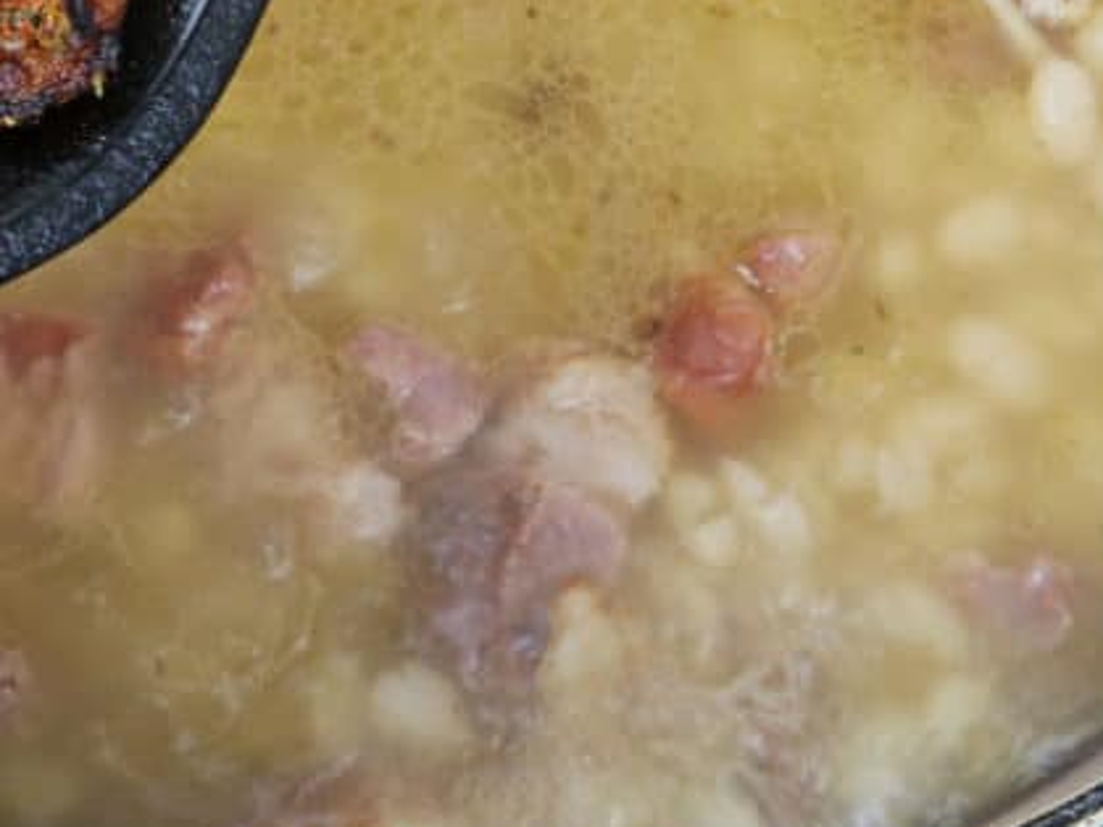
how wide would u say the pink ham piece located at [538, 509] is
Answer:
Best guess: 1.0 inches.
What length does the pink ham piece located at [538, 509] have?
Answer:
I'd guess 1.7 inches.
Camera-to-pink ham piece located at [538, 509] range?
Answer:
The camera is 19.2 inches from the pink ham piece located at [538, 509].
